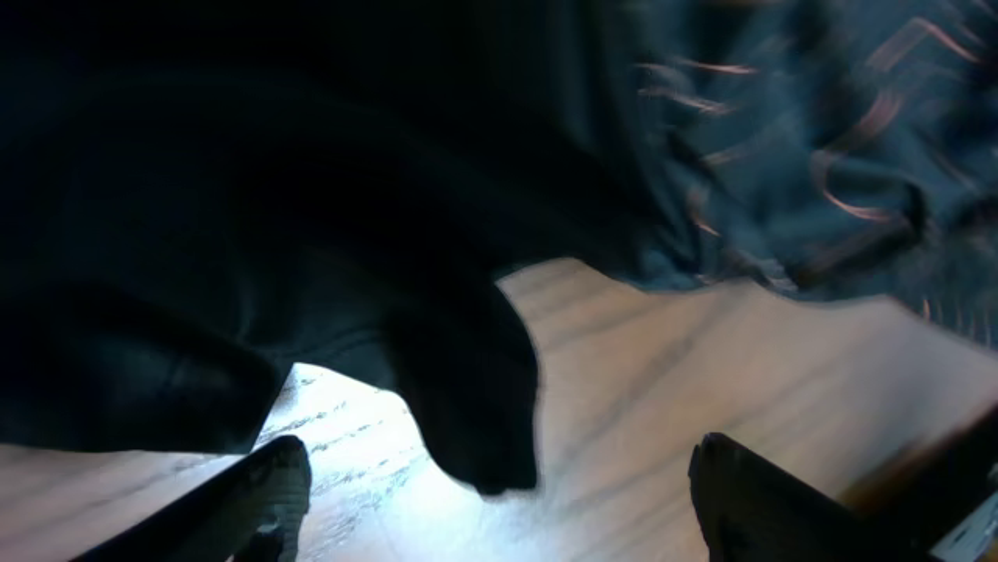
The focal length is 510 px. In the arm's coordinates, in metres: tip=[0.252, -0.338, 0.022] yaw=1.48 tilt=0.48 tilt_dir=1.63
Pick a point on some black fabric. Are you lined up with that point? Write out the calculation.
Black fabric: at (292, 164)
Going straight down, the gripper lands at: (440, 381)
Offset right in the picture ≈ -0.026 m
Offset up in the picture ≈ 0.053 m
Picture right, in the arm's axes = (cos(yaw), sin(yaw)) = (cos(1.48), sin(1.48)) = (0.091, 0.996)
Picture up, in the arm's axes = (-sin(yaw), cos(yaw)) = (-0.996, 0.091)
Move = offset right × picture right + offset up × picture up = -0.026 × (0.091, 0.996) + 0.053 × (-0.996, 0.091) = (-0.055, -0.021) m
New position = tip + move = (0.252, -0.338) + (-0.055, -0.021) = (0.197, -0.359) m
Distance to move = √((-0.055)² + (-0.021)²) = 0.059 m
Lined up (within 0.02 m)? 0.059 ≥ 0.02, so no
